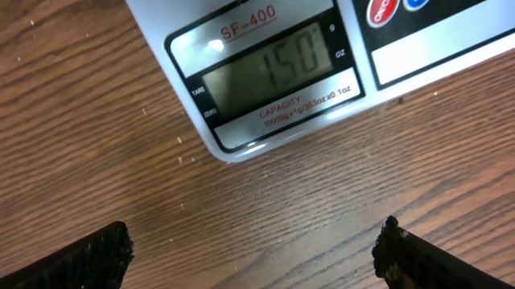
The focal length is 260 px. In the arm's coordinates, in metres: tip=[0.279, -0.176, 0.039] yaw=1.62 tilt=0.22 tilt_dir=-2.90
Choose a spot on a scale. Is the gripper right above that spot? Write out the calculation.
Scale: at (278, 65)
Where the gripper would land: (261, 185)
Offset right in the image ≈ 0.007 m
Offset up in the image ≈ 0.063 m
Image right, in the arm's axes = (cos(yaw), sin(yaw)) = (cos(1.62), sin(1.62)) = (-0.049, 0.999)
Image up, in the arm's axes = (-sin(yaw), cos(yaw)) = (-0.999, -0.049)
Move = offset right × image right + offset up × image up = 0.007 × (-0.049, 0.999) + 0.063 × (-0.999, -0.049) = (-0.063, 0.004) m
New position = tip + move = (0.279, -0.176) + (-0.063, 0.004) = (0.216, -0.172) m
Distance to move = √((-0.063)² + 0.004²) = 0.063 m
Lined up (within 0.02 m)? 0.063 ≥ 0.02, so no
